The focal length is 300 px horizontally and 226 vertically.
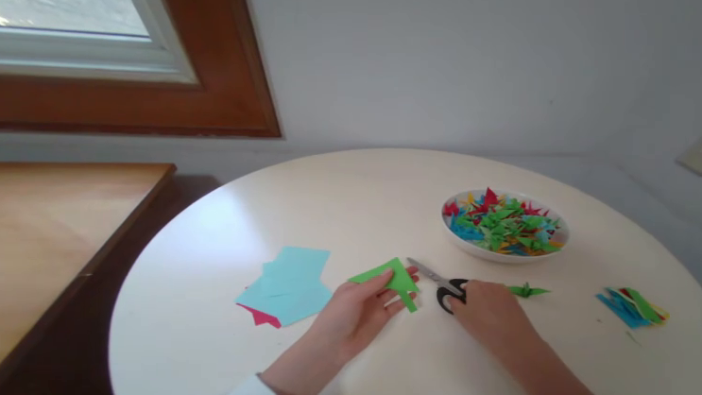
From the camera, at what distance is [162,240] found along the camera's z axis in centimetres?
46.2

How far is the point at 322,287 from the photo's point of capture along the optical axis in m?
0.374

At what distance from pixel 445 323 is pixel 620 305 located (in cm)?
23.9

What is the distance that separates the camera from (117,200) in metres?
0.591

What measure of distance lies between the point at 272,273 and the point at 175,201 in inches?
19.12

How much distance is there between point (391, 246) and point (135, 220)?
0.449m

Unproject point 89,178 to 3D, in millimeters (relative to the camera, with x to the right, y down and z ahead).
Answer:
(-483, -38, 658)

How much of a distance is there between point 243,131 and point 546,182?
2.164 feet

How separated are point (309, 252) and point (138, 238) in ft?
1.164

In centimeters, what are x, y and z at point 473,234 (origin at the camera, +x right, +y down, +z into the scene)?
(18.2, 7.2, 42.6)

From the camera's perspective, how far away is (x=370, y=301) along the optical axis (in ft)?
0.971

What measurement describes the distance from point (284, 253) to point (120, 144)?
23.64 inches

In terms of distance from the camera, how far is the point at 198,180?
0.800 m

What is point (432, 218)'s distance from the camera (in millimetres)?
486

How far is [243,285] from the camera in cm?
38.3

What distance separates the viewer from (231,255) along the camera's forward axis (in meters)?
0.433

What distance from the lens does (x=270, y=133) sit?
733 mm

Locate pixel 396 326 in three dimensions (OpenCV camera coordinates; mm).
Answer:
(50, 192, 311)
